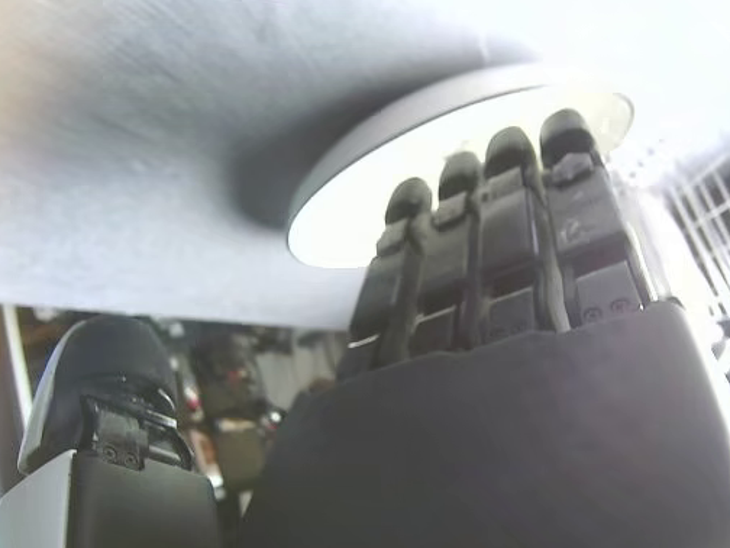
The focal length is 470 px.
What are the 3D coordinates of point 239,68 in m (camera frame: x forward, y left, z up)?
(0.168, 0.042, 0.070)

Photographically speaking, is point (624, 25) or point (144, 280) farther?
point (144, 280)

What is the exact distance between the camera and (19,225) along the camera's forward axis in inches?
8.56

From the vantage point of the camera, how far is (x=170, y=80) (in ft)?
0.537

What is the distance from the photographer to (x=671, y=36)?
23.3 centimetres

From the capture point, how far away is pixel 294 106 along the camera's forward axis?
0.645ft

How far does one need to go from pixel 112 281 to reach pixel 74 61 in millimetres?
186

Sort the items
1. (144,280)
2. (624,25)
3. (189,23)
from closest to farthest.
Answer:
1. (189,23)
2. (624,25)
3. (144,280)

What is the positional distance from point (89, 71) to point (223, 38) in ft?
0.133

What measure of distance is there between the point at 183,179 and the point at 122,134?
0.041 metres

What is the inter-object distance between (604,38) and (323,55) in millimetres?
138

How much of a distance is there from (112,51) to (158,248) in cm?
15.1

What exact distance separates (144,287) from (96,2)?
0.227 metres

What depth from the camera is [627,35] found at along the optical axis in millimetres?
219

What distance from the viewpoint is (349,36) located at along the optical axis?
16.8cm

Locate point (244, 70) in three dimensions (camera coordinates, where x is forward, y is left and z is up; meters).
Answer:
(0.169, 0.041, 0.070)

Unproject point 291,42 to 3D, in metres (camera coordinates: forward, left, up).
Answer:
(0.163, 0.024, 0.077)

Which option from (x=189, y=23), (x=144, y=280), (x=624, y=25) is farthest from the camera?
(x=144, y=280)

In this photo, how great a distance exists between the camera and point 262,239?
1.039ft

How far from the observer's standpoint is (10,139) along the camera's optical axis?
0.551 feet

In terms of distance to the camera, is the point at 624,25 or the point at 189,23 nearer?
the point at 189,23

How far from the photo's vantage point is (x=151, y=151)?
19.6 centimetres

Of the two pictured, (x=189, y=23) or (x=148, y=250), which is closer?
(x=189, y=23)
